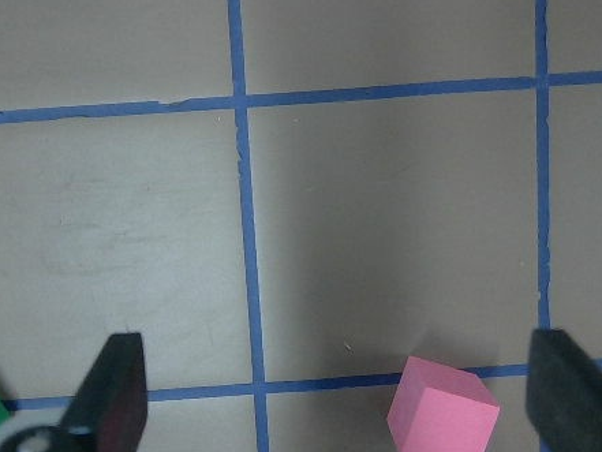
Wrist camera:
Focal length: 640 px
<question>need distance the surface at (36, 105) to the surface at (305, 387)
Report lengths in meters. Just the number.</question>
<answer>0.312</answer>
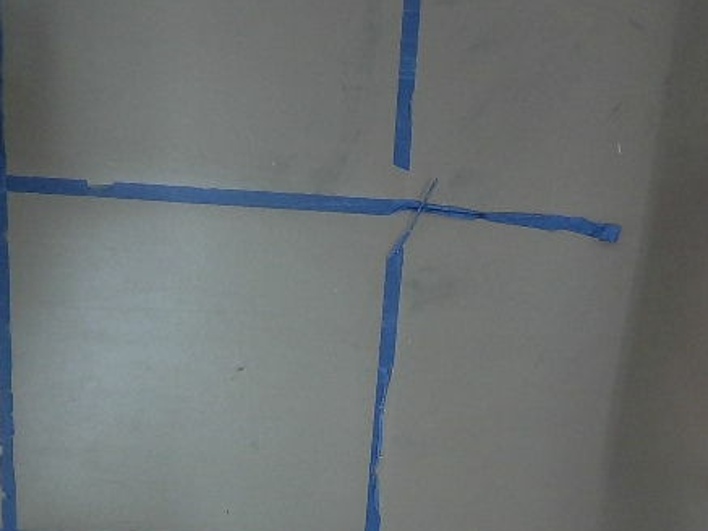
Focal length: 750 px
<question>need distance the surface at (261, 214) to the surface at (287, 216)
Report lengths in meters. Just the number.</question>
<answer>0.016</answer>
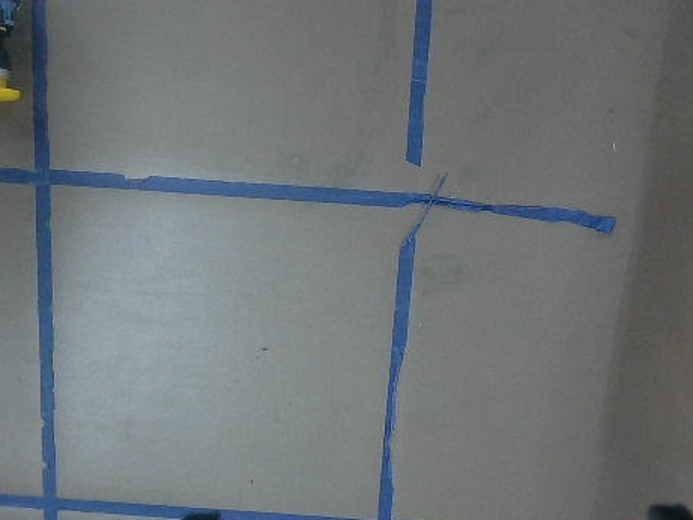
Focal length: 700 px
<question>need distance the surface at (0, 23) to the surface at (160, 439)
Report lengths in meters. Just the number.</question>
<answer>0.286</answer>
